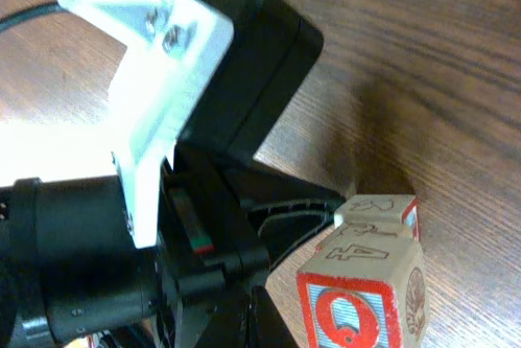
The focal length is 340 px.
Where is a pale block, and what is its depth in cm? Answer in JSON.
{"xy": [369, 208], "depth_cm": 15.1}
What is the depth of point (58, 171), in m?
0.40
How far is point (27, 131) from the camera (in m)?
0.43
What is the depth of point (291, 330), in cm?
23.3
